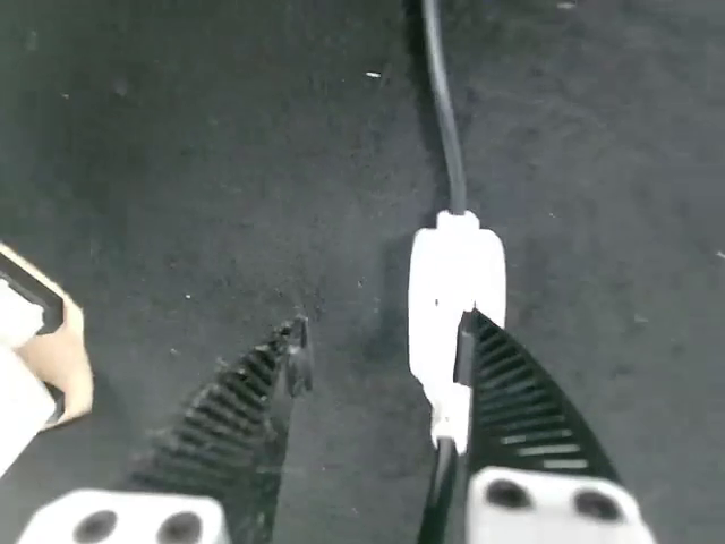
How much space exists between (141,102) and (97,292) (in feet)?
0.24

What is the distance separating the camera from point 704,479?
8.57 inches

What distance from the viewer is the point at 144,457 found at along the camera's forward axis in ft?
0.28

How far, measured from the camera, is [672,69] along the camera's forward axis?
143 mm

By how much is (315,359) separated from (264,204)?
0.217ft

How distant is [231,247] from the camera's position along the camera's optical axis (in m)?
0.18

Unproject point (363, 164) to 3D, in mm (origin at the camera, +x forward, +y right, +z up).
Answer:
(162, 2, 31)

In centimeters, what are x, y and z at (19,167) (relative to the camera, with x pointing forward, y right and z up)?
(16.8, -11.0, 3.2)

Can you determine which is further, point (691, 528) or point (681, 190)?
point (691, 528)

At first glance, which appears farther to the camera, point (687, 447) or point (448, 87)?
point (687, 447)

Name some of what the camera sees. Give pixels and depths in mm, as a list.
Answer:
- white plug [453, 278]: 164 mm

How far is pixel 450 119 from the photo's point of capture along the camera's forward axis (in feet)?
0.50

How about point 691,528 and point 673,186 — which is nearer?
point 673,186

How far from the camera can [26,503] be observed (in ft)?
0.83

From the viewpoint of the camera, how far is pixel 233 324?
19.4cm

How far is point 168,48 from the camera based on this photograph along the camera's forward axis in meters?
0.15

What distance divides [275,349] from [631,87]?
122 millimetres

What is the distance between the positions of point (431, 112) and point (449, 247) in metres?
0.04
